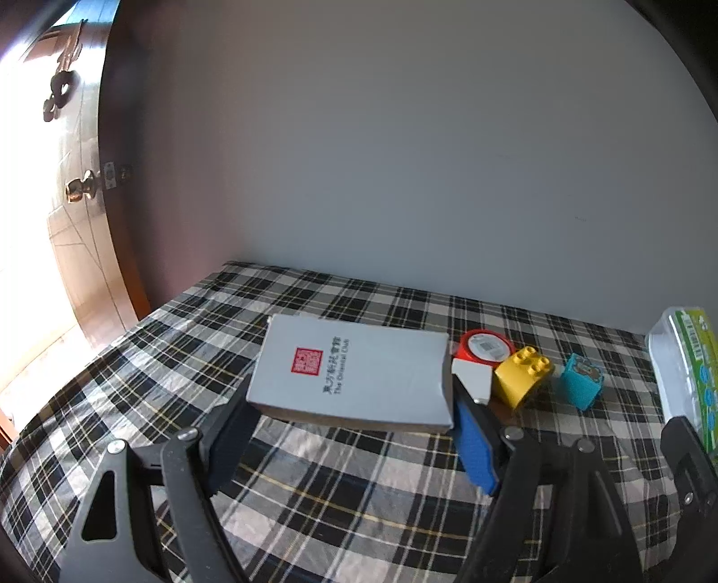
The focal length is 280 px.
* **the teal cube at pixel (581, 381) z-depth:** 0.167 m
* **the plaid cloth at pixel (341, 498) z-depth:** 0.134 m
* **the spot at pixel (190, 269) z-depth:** 0.507 m
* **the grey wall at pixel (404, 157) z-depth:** 0.286 m
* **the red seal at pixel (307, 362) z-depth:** 0.102 m
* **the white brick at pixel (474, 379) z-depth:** 0.176 m
